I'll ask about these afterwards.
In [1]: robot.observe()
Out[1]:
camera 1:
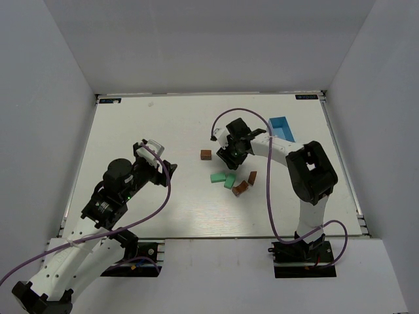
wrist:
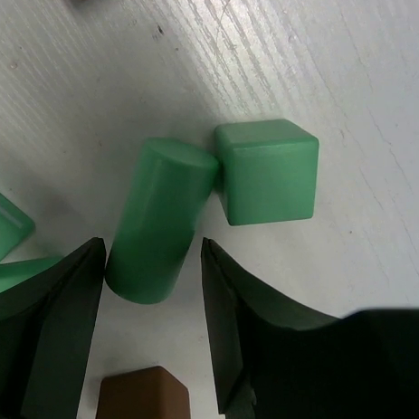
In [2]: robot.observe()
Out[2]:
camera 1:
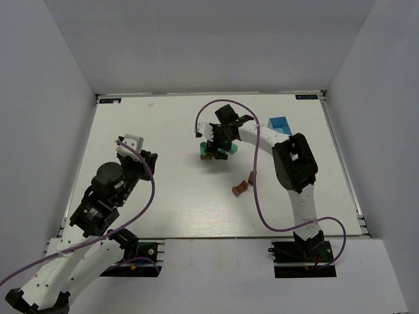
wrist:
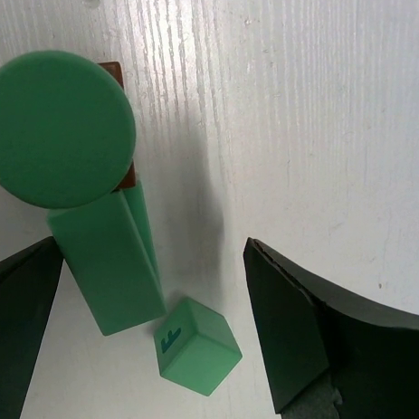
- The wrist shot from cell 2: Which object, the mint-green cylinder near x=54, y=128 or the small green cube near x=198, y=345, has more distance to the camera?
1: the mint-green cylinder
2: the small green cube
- 2
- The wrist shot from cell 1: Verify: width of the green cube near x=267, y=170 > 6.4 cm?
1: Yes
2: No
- 2
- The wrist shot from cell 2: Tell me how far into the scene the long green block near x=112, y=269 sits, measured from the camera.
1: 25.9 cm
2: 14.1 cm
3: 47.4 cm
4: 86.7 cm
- 2
